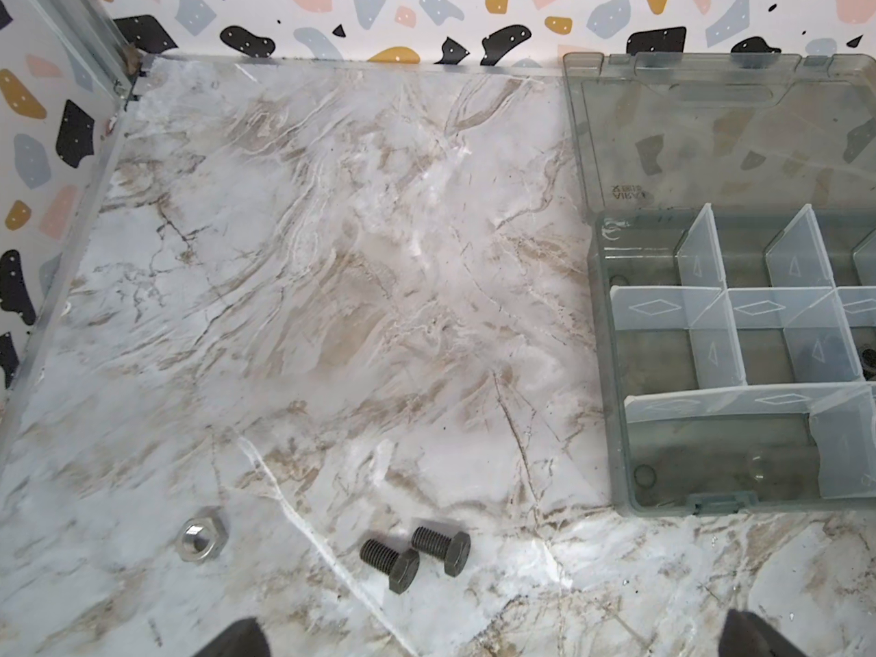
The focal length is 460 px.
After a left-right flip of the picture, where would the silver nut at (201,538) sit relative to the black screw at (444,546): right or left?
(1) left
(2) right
(2) right
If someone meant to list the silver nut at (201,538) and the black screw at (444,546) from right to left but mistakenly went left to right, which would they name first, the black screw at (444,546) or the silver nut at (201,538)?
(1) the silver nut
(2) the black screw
(1) the silver nut
